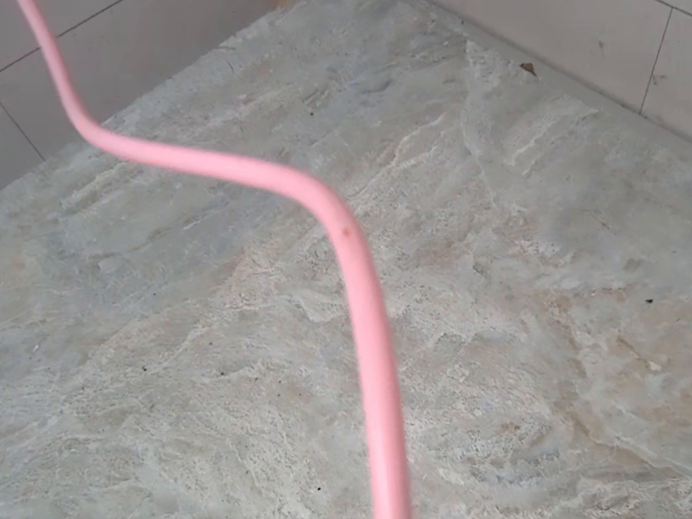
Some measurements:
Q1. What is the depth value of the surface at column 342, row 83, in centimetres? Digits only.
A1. 57.8

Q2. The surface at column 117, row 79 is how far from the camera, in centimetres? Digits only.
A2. 66.2

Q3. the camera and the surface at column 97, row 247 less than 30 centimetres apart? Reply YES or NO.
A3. NO

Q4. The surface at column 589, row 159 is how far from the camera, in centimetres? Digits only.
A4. 46.8

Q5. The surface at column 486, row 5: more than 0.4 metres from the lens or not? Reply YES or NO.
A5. YES

